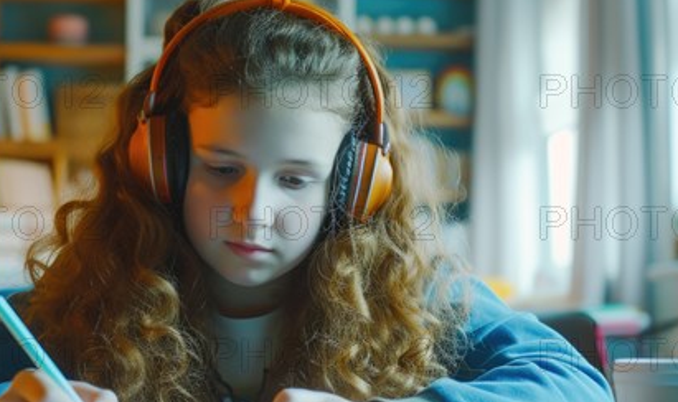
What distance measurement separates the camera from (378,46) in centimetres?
146

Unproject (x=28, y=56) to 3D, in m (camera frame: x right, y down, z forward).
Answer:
(-1.37, -0.64, 5.10)

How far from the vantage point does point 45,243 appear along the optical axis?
1226 millimetres

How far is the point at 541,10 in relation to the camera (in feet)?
16.2

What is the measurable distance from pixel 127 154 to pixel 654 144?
8.44ft

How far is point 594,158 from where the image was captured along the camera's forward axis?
3696 mm

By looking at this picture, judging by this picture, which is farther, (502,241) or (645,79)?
(502,241)

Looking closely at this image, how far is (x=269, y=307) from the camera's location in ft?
3.76

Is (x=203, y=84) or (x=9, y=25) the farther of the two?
(x=9, y=25)

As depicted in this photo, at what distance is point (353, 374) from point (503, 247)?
391 centimetres

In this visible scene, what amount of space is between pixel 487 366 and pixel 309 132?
274 millimetres

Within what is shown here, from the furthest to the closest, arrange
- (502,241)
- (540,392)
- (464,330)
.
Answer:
(502,241)
(464,330)
(540,392)

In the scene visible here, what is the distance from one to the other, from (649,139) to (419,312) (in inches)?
103

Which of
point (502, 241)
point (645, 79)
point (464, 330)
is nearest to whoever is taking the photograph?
point (464, 330)

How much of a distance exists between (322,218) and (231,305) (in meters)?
0.14

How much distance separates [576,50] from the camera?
4.20m

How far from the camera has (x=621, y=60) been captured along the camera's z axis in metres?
3.57

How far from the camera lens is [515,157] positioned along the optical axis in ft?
16.3

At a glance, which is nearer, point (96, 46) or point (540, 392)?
point (540, 392)

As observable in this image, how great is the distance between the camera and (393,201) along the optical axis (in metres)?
1.20

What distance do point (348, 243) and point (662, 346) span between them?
2362mm

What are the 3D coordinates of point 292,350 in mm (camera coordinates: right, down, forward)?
(-45, 145, 1104)

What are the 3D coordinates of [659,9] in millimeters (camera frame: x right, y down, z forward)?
(989, -594, 3507)
